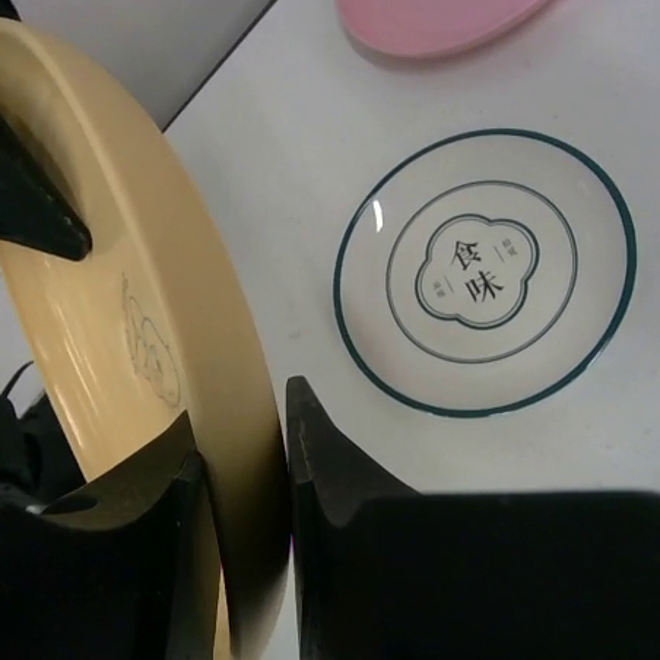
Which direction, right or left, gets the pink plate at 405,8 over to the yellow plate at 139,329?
Left
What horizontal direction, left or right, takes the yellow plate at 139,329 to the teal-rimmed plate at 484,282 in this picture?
Right
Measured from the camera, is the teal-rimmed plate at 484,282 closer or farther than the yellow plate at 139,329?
Farther
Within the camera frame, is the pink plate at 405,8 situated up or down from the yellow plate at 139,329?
Up
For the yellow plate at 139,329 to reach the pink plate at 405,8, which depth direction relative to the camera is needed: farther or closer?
Farther
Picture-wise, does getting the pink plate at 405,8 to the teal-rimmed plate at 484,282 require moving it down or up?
Down
